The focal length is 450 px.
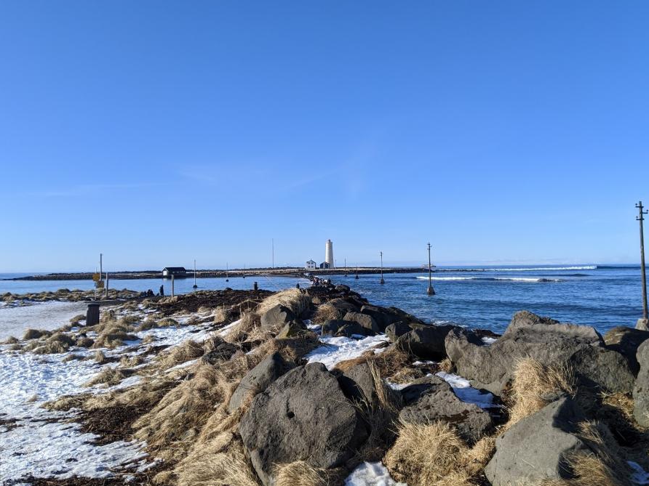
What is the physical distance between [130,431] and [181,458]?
6.35 feet

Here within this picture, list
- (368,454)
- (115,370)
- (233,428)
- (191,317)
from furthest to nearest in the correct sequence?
1. (191,317)
2. (115,370)
3. (233,428)
4. (368,454)

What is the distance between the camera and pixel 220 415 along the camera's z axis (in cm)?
758

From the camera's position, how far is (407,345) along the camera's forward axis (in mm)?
9117

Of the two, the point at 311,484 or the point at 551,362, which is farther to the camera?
the point at 551,362

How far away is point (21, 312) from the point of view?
33.6m

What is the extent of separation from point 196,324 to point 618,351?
16688mm

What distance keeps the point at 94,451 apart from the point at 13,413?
3628 mm

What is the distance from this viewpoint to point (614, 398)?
600 centimetres

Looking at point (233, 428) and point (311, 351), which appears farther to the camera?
point (311, 351)

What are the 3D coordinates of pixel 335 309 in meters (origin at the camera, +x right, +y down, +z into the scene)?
(0.35, 2.17, 14.59)

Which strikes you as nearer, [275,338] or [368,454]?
[368,454]

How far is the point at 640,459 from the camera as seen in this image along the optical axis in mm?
4515

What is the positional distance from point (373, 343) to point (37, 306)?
37163 millimetres

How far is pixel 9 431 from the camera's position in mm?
8692

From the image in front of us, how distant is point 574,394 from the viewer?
5.85 meters

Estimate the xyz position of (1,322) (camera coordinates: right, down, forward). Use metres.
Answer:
(-19.23, 4.76, 27.67)

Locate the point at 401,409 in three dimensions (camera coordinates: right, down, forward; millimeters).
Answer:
(1075, 2314, 6275)

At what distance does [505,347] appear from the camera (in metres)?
7.32

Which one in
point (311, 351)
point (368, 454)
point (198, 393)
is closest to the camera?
point (368, 454)

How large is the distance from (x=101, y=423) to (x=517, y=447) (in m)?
7.63

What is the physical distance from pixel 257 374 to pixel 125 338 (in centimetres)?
1202

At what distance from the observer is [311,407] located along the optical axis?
20.3 feet
